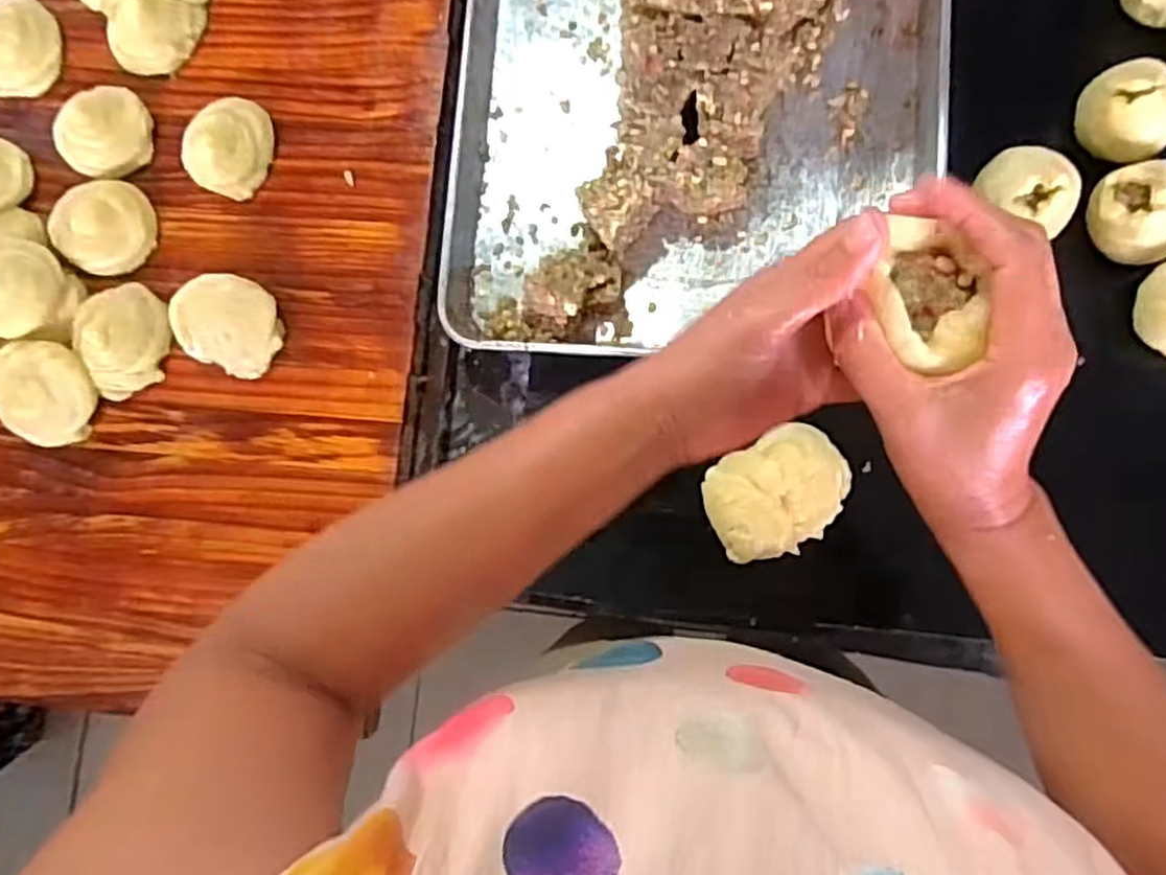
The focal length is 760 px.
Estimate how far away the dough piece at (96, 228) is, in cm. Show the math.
Opposite edges: (46, 228), (158, 229)
True span ≈ 9.4 cm
Span in pixels = √((158 - 46)² + (229 - 228)²) = 112 px
Depth = focal length · true span / span in pixels = 760 · 9.4 / 112 = 63.8 cm
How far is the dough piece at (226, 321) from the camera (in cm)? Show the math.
Opposite edges: (170, 328), (285, 329)
True span ≈ 9.4 cm
Span in pixels = √((285 - 170)² + (329 - 328)²) = 115 px
Depth = focal length · true span / span in pixels = 760 · 9.4 / 115 = 62.1 cm
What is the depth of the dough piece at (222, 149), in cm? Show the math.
Opposite edges: (234, 97), (234, 201)
True span ≈ 8.8 cm
Span in pixels = 201 - 97 = 104 px
Depth = focal length · true span / span in pixels = 760 · 8.8 / 104 = 64.3 cm
